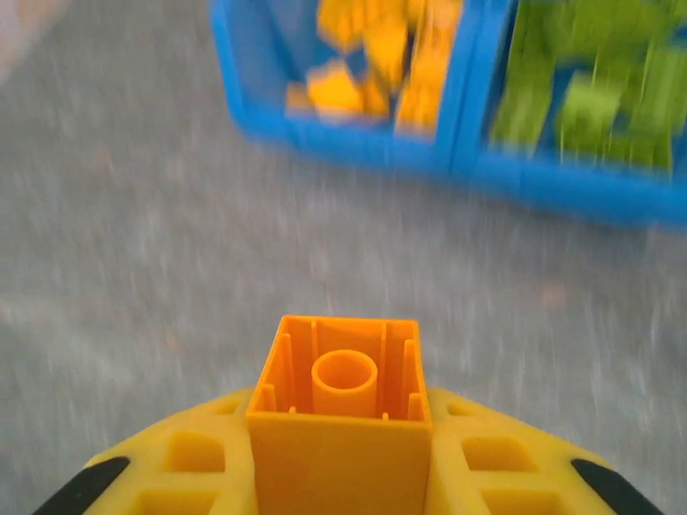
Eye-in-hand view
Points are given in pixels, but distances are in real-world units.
Q: distance between point (183, 120) and point (110, 102)? A rough figure will do.
A: around 3 in
Q: How far is point (246, 305) from point (50, 246)? A rough figure will do.
A: around 7 in
Q: Give me the range from the camera to point (110, 102). A rough figure will do.
A: around 15 in
Q: Along the viewing direction, how far away is point (50, 246)? A rough figure will do.
A: around 14 in
Q: Distance of point (110, 353) relative to point (243, 411)? A rough figure will do.
A: around 11 in
Q: Where along the depth axis is point (183, 120), counting from the camera? A rough figure will do.
A: around 14 in
Q: What's the z-distance of point (246, 305) from the camera? A rough figure will do.
A: around 12 in
Q: closer to camera: point (110, 353) or point (243, 411)?
A: point (243, 411)
